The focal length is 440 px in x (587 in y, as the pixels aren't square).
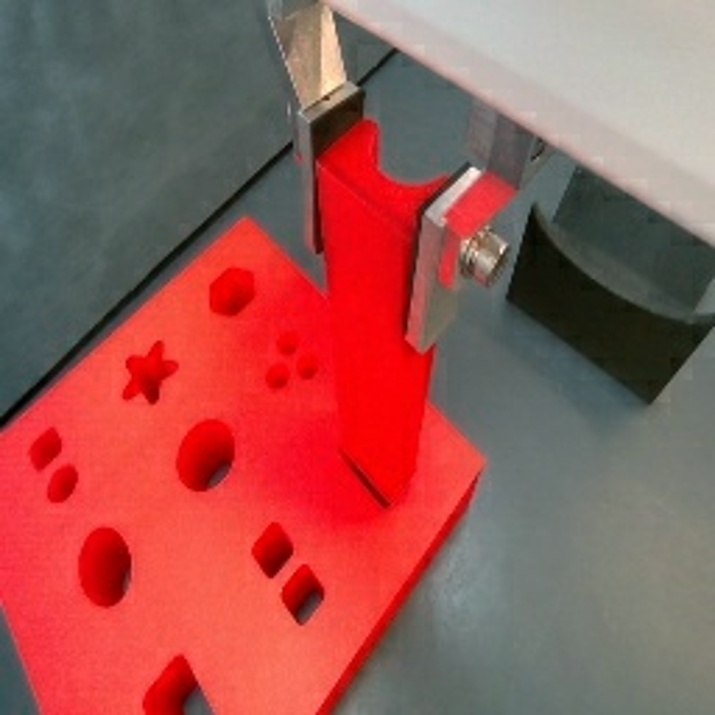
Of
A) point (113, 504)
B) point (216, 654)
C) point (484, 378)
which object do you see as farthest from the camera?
point (484, 378)

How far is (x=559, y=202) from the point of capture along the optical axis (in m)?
0.37

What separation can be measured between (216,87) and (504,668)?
41.6 cm

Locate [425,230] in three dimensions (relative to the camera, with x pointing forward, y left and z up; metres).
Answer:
(0.110, -0.019, 0.024)

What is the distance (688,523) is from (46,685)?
37.3cm

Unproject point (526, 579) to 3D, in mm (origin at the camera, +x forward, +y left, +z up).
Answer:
(267, -109, -101)

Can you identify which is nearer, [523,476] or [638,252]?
[523,476]

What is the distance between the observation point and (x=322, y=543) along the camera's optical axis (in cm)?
23.5

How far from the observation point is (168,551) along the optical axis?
9.38 inches

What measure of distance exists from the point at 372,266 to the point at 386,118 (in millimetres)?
365

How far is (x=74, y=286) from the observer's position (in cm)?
35.1

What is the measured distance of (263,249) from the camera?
32.9 centimetres

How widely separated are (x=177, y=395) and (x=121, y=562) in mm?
86

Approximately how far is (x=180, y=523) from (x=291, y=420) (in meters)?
0.08

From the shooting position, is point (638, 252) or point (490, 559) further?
point (638, 252)

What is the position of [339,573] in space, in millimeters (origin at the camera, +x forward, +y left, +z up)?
(228, 5, -84)

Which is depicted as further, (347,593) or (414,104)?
(414,104)

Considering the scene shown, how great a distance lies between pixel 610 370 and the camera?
31.7 cm

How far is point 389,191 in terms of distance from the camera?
12.4 centimetres

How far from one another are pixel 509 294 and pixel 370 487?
18.1 centimetres

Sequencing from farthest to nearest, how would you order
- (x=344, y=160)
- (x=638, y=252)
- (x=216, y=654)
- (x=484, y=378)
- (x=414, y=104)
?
(x=414, y=104) → (x=638, y=252) → (x=484, y=378) → (x=216, y=654) → (x=344, y=160)

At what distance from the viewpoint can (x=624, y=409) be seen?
0.31 m

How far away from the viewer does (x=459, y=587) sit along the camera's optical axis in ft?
0.88
